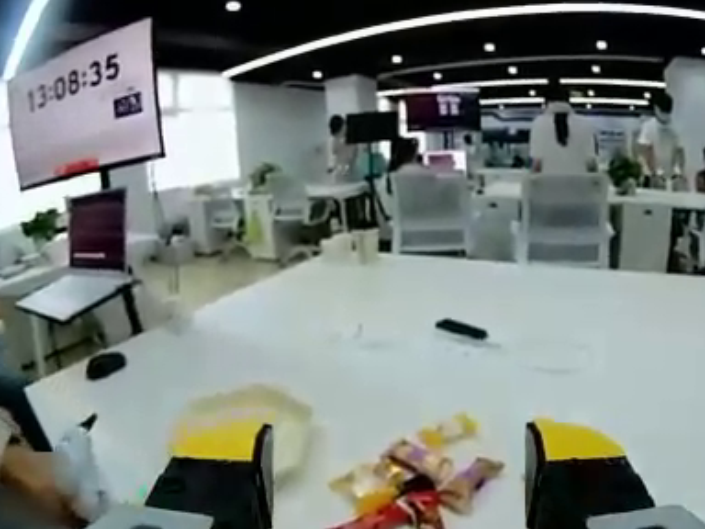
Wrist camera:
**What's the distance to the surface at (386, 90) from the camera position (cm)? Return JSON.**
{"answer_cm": 576.8}

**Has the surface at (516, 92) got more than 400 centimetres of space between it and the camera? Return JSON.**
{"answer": true}

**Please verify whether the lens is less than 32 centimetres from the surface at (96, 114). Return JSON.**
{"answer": false}

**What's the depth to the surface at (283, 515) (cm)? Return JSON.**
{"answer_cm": 36.5}

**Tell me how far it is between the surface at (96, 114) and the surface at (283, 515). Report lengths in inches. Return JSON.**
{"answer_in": 37.7}

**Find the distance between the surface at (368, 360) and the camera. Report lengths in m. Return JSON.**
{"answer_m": 0.690}

